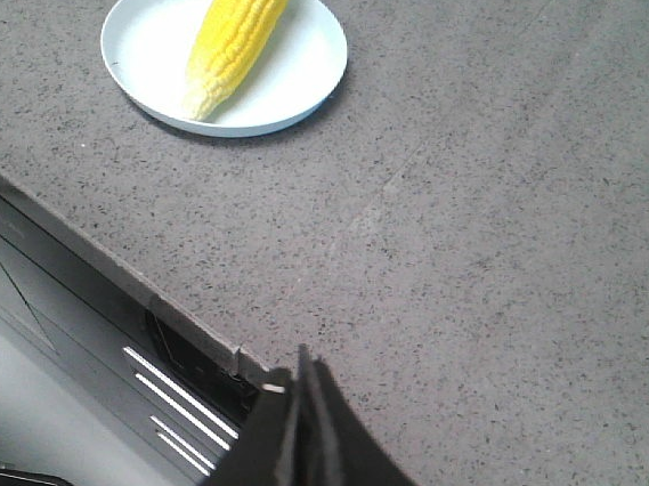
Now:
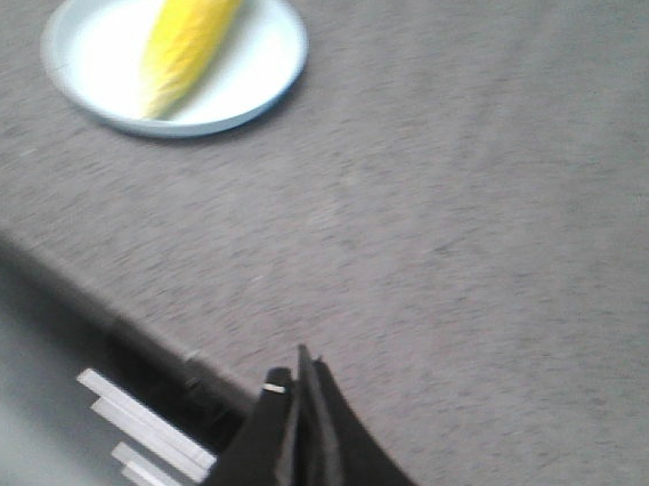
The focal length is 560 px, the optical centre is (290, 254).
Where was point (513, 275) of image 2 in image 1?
[551, 292]
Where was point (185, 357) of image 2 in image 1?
[228, 352]
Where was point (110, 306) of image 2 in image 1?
[158, 297]
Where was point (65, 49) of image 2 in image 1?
[119, 46]
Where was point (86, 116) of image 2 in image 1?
[137, 114]
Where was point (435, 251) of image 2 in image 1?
[473, 264]
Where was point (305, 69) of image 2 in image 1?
[347, 75]
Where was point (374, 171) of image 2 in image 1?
[416, 181]
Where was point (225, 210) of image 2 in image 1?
[269, 212]
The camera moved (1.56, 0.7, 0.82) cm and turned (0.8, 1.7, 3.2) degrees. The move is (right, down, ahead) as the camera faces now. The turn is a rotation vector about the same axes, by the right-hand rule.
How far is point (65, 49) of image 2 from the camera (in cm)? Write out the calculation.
Same point in image 1: (119, 46)
Lens distortion: small
Corrected for the turn = (119, 46) rotated by (-0.8, -1.7, -3.2) degrees = (90, 63)
Parallax in x = 90 − 65 = 25 px
Pixels from centre = 90 − 290 = -200 px
Depth = (focal length × move right − pixels from centre × move ahead) / parallax = (560 × 1.56 − (-200) × 0.82) / 25 = (873.6 − (-164)) / 25 = 1037.6 / 25 = 41.5 cm
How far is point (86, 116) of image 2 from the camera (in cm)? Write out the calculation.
Same point in image 1: (137, 114)
Lens distortion: small
Corrected for the turn = (137, 114) rotated by (-0.8, -1.7, -3.2) degrees = (112, 130)
Parallax in x = 112 − 86 = 26 px
Pixels from centre = 112 − 290 = -178 px
Depth = (focal length × move right − pixels from centre × move ahead) / parallax = (560 × 1.56 − (-178) × 0.82) / 26 = (873.6 − (-145.96)) / 26 = 1019.56 / 26 = 39.2 cm
